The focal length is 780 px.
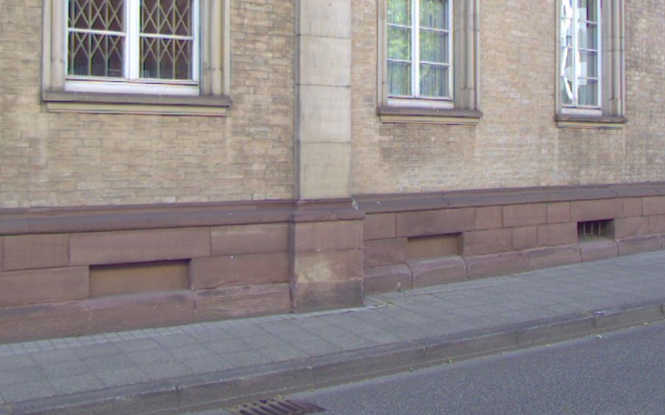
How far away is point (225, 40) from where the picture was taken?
655 centimetres

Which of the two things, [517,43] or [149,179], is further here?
[517,43]

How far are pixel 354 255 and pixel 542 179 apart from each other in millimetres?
3394

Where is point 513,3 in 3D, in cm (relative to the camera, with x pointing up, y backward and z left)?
(233, -914, -215)

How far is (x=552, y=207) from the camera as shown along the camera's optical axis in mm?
9715

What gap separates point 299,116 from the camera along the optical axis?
6897 mm

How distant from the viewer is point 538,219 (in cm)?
950

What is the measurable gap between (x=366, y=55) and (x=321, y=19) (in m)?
1.00

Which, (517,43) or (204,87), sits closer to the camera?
(204,87)

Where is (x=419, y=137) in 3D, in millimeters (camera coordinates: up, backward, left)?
(718, -8319, -932)

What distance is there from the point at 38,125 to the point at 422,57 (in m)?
4.34

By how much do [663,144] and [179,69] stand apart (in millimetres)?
7812

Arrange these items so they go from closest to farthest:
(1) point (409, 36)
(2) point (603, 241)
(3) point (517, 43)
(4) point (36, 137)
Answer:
(4) point (36, 137) < (1) point (409, 36) < (3) point (517, 43) < (2) point (603, 241)

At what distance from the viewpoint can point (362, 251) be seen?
25.2 ft

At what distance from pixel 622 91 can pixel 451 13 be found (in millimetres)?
3379

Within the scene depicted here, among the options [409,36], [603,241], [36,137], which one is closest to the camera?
[36,137]

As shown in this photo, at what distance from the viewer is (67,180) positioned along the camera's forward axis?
19.6 feet

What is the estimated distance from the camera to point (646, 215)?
36.3 ft

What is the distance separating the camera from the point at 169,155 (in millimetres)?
6359

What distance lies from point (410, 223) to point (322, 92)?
6.16 ft

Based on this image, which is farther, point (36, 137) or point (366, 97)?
point (366, 97)

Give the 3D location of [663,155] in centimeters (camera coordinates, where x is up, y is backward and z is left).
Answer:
(74, -1155, -482)

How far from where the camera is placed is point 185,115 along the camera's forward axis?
21.0ft
